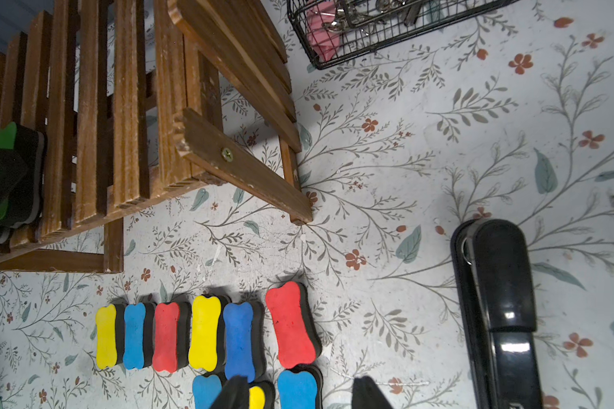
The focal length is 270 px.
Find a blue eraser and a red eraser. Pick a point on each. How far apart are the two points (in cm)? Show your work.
Blue eraser: pixel (243, 316), depth ≈ 27.5 cm
Red eraser: pixel (299, 346), depth ≈ 24.9 cm
Offset in the image plane ≈ 6.0 cm
Depth offset = 27.5 − 24.9 = 2.6 cm
Straight-line distance = √(offset in the image plane² + depth offset²) = √(6.0² + 2.6²) = 6.5 cm
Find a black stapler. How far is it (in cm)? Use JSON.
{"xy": [492, 269], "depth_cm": 16.7}
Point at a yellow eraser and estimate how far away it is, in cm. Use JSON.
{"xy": [206, 346], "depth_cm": 29.0}
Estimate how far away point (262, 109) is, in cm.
23.0
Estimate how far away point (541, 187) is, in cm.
21.5
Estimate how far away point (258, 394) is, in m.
0.257
